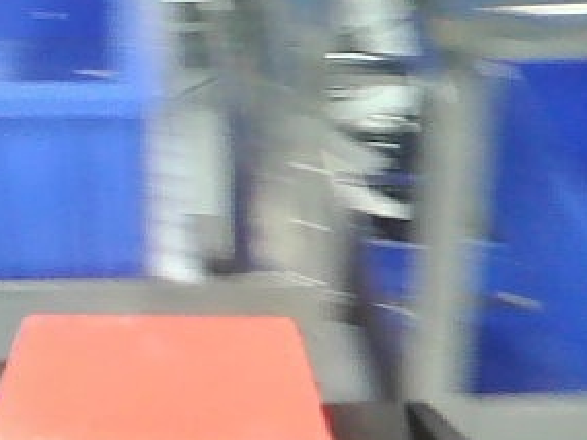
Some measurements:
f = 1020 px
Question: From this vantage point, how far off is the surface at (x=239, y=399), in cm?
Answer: Approximately 10.4 cm

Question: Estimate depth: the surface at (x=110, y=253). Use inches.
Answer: Approximately 27.5 in

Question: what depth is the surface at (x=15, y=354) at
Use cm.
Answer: Approximately 10.7 cm

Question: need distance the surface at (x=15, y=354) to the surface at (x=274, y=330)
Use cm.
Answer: Approximately 3.0 cm

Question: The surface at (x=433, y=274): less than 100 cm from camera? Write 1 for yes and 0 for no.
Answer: 1

